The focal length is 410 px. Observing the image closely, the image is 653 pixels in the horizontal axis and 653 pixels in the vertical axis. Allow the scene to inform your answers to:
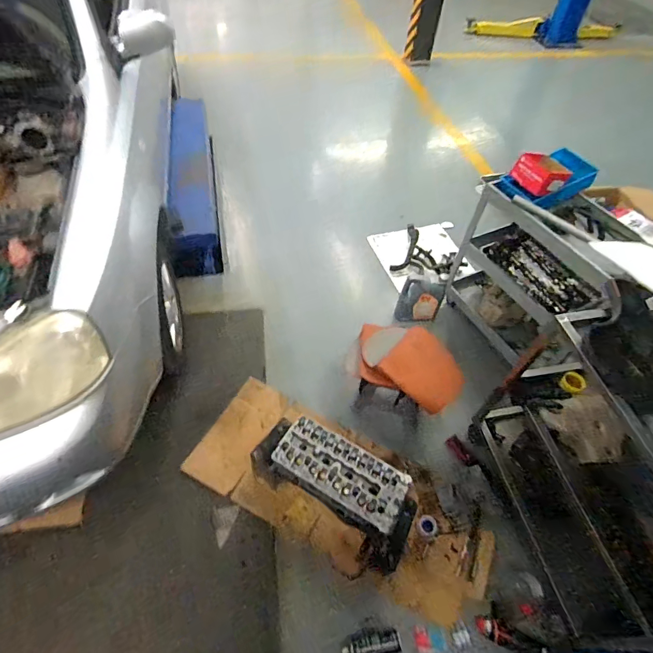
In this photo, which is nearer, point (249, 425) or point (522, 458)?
point (522, 458)

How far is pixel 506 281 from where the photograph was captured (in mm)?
1875

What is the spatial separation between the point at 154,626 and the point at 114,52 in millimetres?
2072

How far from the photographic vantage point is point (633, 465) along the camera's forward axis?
114.5 centimetres

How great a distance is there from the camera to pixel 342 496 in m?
1.351

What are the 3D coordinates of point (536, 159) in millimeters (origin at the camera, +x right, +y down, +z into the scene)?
(817, -650, 1595)

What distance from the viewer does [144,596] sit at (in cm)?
146.0

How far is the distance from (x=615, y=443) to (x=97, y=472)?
5.407 ft

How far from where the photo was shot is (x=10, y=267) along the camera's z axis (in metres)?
1.095

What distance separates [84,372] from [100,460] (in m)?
0.353

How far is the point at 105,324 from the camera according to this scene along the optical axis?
1165 millimetres

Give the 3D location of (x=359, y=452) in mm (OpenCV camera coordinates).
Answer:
(113, 433, 1412)

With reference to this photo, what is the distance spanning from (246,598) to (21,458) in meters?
0.888

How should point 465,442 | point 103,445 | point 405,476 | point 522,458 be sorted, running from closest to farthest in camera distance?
point 103,445, point 405,476, point 522,458, point 465,442

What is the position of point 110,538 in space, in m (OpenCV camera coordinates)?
(-0.804, 0.789, 1.529)

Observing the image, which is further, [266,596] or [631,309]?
[266,596]

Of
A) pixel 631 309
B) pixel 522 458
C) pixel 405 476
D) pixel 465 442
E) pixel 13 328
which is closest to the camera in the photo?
pixel 13 328

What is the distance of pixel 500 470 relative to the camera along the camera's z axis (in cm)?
169.8

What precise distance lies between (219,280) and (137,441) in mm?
1002

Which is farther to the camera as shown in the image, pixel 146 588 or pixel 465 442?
pixel 465 442

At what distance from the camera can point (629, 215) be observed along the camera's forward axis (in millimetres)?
2306

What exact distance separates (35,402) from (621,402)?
1547 mm

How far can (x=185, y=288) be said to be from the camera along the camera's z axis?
7.254ft
